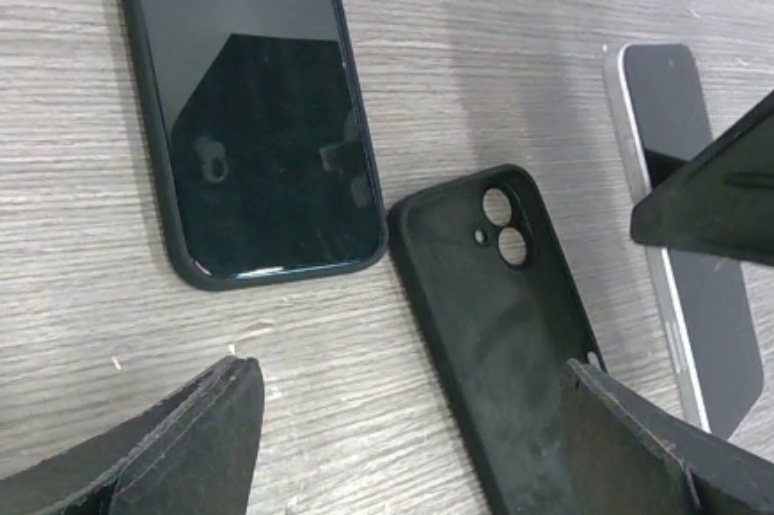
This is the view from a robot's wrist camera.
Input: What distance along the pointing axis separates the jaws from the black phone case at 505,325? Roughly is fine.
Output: 9 cm.
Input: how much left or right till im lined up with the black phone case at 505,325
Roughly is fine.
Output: Right 4 cm.
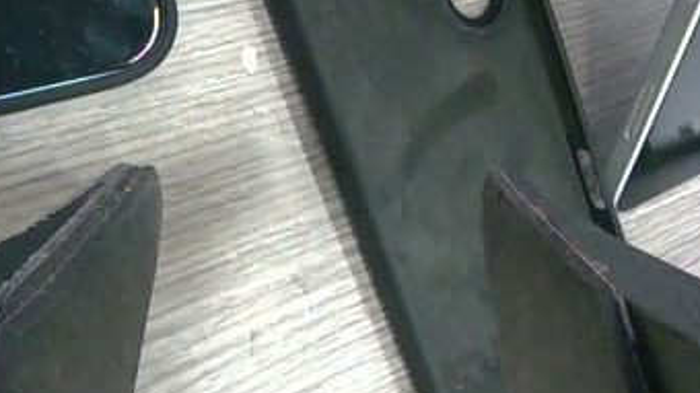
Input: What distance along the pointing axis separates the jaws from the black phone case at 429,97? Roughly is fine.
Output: 5 cm.
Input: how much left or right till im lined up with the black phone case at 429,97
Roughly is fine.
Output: Right 3 cm.
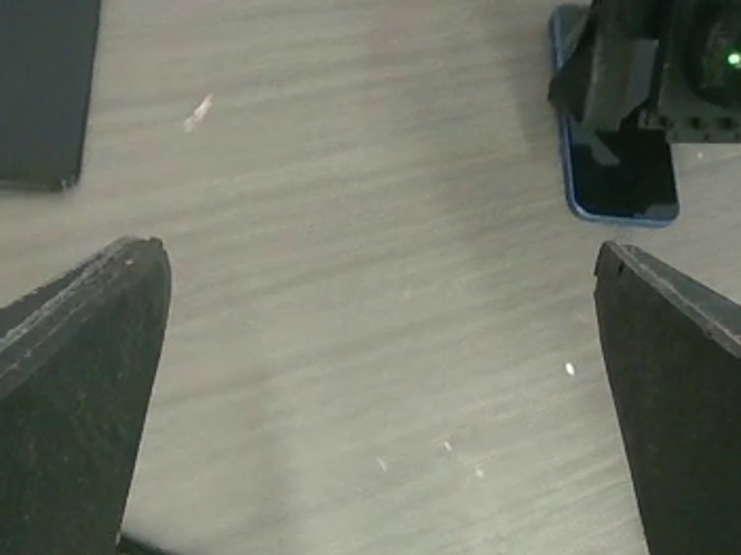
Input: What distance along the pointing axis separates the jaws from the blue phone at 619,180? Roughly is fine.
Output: 22 cm.
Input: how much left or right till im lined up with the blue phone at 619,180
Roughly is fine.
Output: Right 13 cm.
